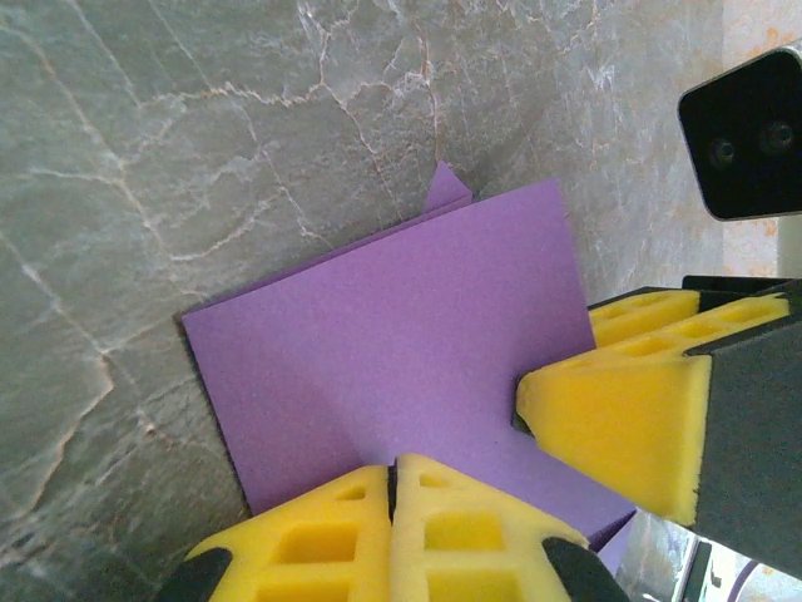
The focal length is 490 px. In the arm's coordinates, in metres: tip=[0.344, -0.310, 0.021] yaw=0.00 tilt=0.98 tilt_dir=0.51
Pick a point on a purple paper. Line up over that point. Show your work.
Purple paper: at (394, 348)
Where the gripper would land: (369, 475)
Error right in the picture ≈ 0.000 m
Error up in the picture ≈ 0.027 m
Picture right, in the arm's axes = (cos(yaw), sin(yaw)) = (cos(0.00), sin(0.00)) = (1.000, 0.000)
Picture up, in the arm's axes = (-sin(yaw), cos(yaw)) = (0.000, 1.000)
Move = error right × picture right + error up × picture up = 0.000 × (1.000, 0.000) + 0.027 × (0.000, 1.000) = (0.000, 0.027) m
Goal = tip + move = (0.344, -0.310) + (0.000, 0.027) = (0.344, -0.283) m
Distance to move = √(0.000² + 0.027²) = 0.027 m
Lined up already (within 0.02 m)? 0.027 ≥ 0.02, so no
